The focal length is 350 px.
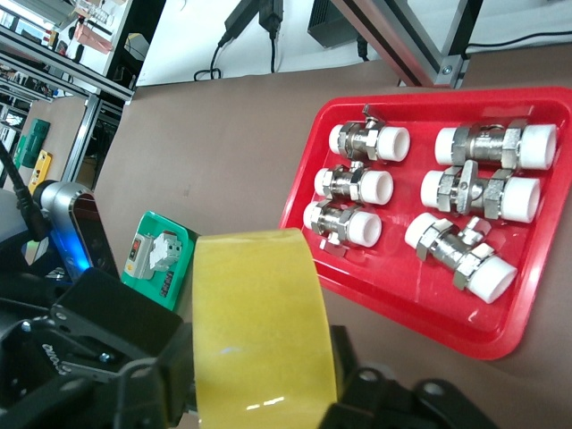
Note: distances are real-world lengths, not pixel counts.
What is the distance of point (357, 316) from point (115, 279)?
12.33 inches

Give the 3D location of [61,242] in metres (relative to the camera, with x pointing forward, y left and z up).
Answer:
(0.246, 0.163, -0.019)

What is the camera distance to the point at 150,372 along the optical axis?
11.6 centimetres

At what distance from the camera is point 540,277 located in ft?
0.97

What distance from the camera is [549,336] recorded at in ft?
0.99

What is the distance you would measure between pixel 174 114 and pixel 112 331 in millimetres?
889

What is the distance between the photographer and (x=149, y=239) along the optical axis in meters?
0.79

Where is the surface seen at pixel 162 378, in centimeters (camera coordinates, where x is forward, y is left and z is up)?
(11.8, 4.3, -5.6)

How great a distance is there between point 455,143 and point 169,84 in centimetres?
94.0

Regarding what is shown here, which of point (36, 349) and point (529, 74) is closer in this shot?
point (36, 349)

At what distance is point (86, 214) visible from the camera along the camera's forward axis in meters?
0.26

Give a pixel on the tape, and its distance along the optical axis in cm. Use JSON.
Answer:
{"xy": [259, 322], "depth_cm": 12.8}

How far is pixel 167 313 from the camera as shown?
0.20 m

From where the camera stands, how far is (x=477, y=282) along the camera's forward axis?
12.27 inches

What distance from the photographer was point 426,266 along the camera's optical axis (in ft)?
1.26

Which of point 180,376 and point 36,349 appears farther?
point 36,349

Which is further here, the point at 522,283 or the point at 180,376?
the point at 522,283

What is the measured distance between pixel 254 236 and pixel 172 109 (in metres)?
0.94
